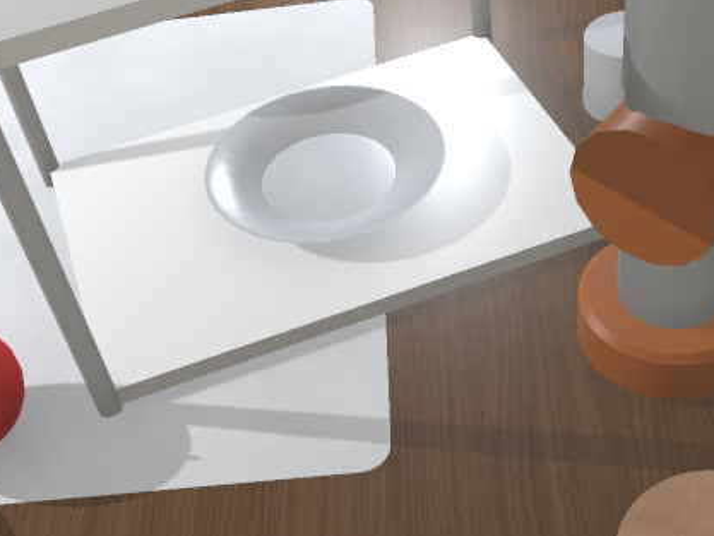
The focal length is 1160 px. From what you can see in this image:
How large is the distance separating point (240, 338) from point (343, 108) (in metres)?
0.193

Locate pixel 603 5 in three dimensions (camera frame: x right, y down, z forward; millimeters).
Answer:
(180, -191, 846)

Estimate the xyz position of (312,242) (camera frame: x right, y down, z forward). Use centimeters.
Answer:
(-2.5, -1.5, 66.1)

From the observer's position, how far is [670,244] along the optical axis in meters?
0.516

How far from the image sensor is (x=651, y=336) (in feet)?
1.880

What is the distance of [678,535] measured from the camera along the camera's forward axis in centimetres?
52.7

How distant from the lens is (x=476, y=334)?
636 millimetres

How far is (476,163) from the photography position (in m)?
0.719

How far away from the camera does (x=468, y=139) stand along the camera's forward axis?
737mm

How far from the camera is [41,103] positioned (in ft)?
2.789

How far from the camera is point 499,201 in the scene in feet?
2.269

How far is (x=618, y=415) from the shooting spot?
584mm

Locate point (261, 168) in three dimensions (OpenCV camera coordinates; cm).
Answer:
(-6.1, -6.3, 73.4)
